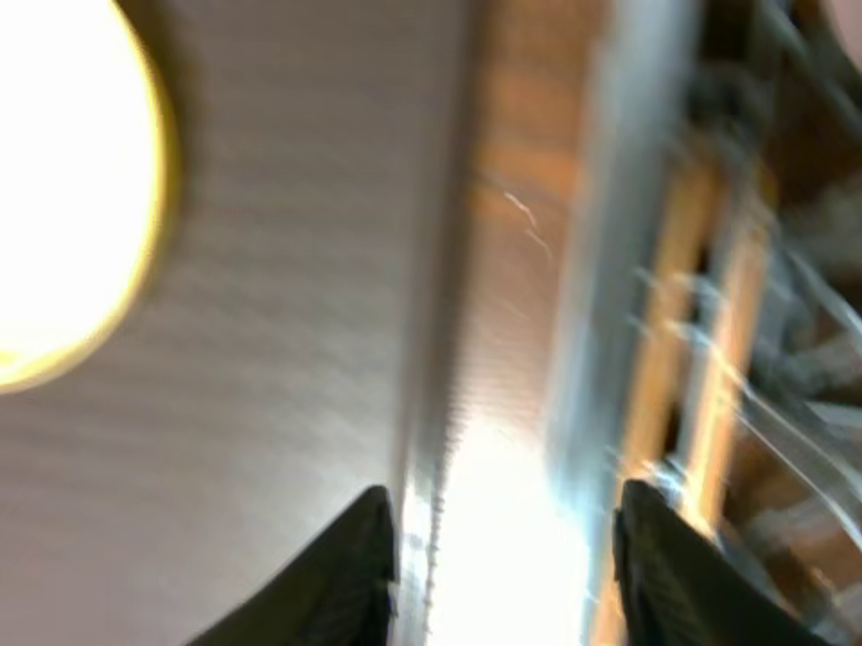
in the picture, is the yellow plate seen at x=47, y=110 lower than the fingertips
no
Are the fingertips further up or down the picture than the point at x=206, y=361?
down
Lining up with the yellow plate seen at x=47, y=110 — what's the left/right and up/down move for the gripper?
182 millimetres left; 52 millimetres up
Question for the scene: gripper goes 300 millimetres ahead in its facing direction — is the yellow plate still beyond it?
no
